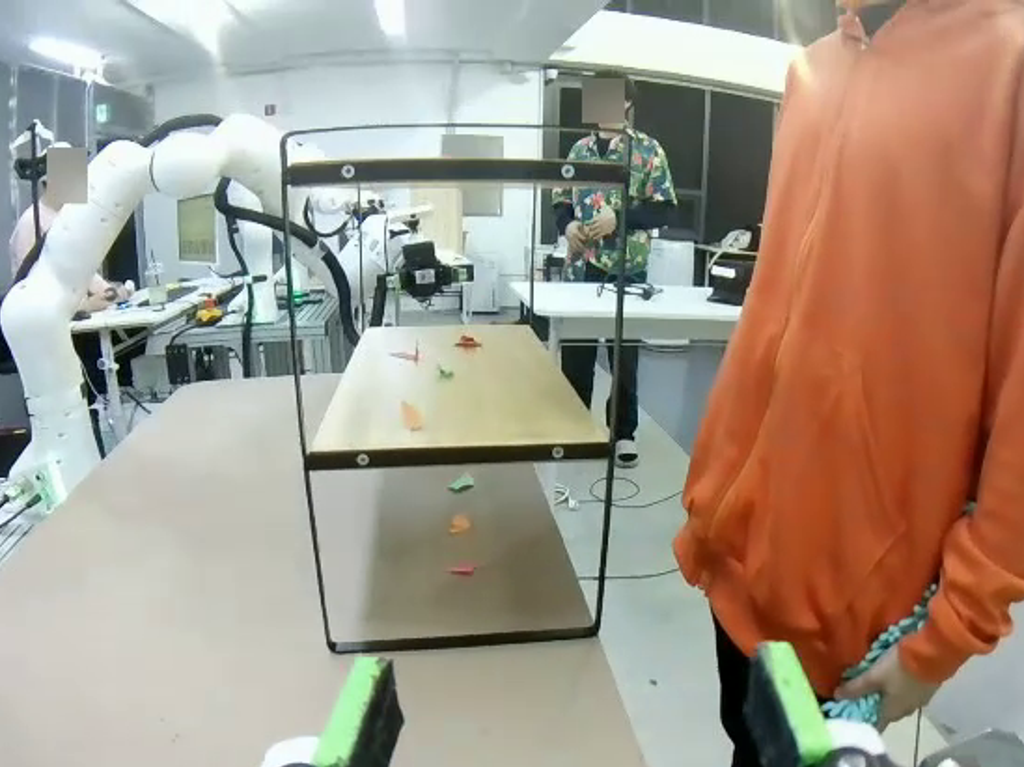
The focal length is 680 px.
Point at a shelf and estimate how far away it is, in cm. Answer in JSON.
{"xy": [470, 411], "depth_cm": 48.5}
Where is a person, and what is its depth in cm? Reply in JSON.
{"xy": [944, 336], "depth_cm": 44.6}
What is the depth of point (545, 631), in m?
0.504
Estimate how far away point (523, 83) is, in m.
4.235
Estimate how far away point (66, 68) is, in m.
3.221
